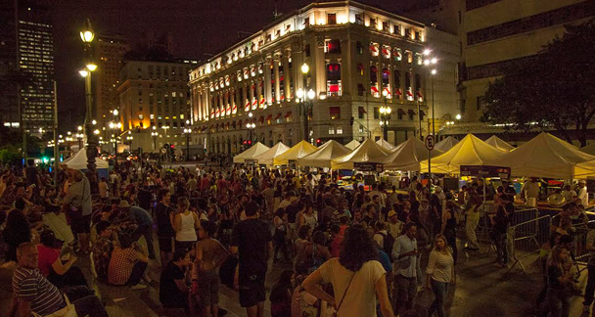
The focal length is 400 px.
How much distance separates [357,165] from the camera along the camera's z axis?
54.1ft

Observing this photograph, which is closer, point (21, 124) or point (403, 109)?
point (21, 124)

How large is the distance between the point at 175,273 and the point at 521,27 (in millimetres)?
47727

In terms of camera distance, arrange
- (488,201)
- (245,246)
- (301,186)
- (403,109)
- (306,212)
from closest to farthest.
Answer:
(245,246), (306,212), (488,201), (301,186), (403,109)

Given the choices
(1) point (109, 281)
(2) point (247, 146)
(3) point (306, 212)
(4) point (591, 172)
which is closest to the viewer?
(1) point (109, 281)

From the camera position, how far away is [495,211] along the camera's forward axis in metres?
11.2

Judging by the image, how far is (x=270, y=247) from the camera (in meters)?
5.99

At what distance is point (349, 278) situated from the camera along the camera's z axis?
3.66 m

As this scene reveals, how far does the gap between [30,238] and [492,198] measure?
1544 centimetres

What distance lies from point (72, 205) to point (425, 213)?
30.1 feet

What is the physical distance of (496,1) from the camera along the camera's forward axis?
147ft

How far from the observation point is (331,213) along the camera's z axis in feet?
32.8

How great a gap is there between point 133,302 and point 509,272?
7.98m

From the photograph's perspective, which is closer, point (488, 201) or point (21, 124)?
point (488, 201)

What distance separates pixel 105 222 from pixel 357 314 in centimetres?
618

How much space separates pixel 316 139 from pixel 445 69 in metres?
31.1

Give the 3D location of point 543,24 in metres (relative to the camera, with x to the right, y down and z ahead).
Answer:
(25.17, -13.67, 41.50)

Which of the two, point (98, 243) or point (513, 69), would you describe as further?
point (513, 69)

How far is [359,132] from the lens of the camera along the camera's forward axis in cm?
5954

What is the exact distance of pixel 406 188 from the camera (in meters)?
19.6

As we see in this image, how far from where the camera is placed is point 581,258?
9.63 meters

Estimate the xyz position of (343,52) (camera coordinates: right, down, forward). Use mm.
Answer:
(6458, -15079, 57463)

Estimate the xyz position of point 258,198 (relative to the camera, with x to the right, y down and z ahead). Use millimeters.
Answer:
(-1315, 1347, 13763)
